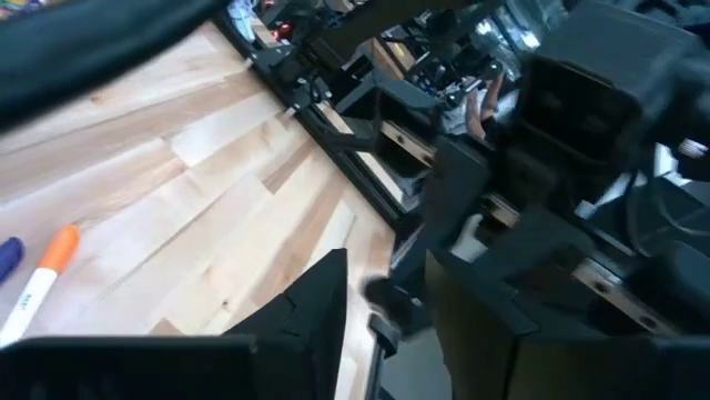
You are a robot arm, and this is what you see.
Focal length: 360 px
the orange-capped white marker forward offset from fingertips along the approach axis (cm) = 11.5
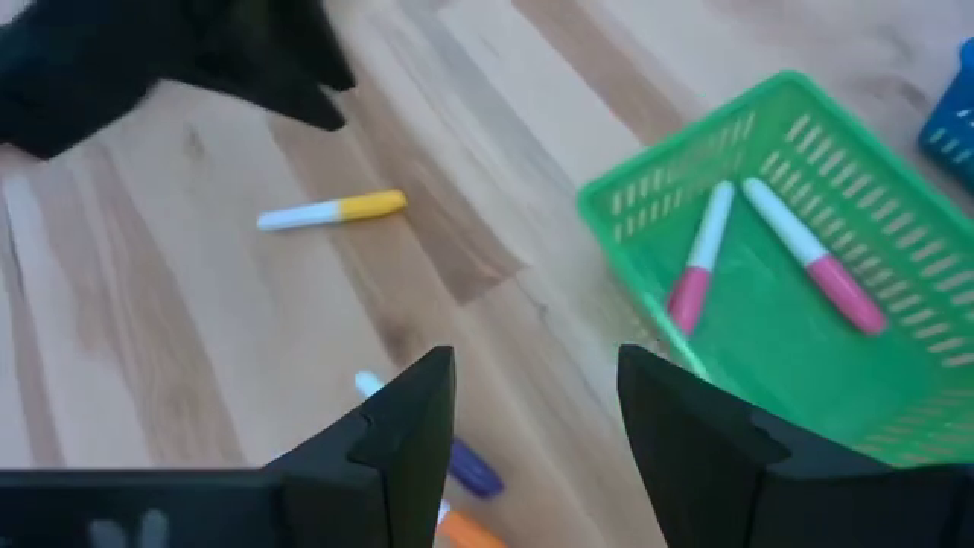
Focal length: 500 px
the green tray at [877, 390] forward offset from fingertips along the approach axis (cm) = 8.5
